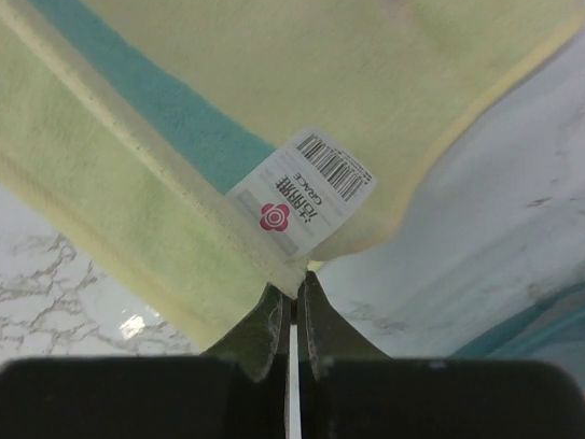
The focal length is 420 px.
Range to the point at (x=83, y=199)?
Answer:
The point at (x=83, y=199) sits 207 millimetres from the camera.
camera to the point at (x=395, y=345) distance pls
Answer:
Measured from the camera, the point at (x=395, y=345) is 232 millimetres away.
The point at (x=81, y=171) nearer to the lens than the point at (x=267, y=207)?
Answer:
No
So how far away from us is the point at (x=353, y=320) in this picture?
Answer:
The range from the camera to the point at (x=353, y=320) is 228 millimetres.
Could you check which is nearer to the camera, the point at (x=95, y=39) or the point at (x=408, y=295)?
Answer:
Of the point at (x=408, y=295) and the point at (x=95, y=39), the one nearer the lens is the point at (x=95, y=39).
